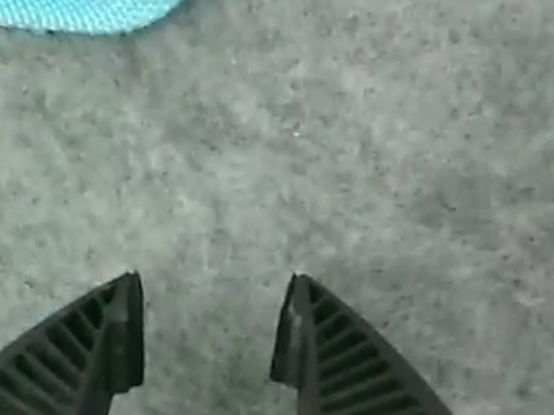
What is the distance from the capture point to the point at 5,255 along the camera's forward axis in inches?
5.19

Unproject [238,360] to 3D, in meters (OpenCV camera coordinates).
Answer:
(-0.007, 0.029, 0.137)

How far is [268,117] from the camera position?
141mm

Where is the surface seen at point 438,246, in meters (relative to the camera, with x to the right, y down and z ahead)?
(0.031, 0.007, 0.145)

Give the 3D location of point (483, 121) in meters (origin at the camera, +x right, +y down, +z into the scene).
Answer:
(0.041, -0.017, 0.148)

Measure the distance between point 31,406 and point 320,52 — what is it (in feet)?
0.281

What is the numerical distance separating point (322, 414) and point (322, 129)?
0.060 metres

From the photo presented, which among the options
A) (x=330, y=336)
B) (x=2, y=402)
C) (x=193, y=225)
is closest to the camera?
(x=2, y=402)

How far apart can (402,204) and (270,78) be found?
36 mm

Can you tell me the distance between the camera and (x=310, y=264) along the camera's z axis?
140mm

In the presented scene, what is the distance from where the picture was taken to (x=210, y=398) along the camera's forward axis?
5.34 inches

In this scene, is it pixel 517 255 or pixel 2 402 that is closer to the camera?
pixel 2 402

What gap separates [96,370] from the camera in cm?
10.4

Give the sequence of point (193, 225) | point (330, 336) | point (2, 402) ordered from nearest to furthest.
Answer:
1. point (2, 402)
2. point (330, 336)
3. point (193, 225)

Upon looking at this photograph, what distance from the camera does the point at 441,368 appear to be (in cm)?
14.3

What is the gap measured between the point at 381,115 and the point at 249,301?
0.147 ft

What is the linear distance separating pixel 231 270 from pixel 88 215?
0.095ft

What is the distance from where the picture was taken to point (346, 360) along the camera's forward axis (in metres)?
0.111

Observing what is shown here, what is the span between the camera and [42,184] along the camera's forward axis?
13.4 cm

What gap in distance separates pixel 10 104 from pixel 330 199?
64mm

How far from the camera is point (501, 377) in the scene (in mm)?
144

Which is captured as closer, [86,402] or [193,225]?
[86,402]

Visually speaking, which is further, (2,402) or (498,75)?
(498,75)
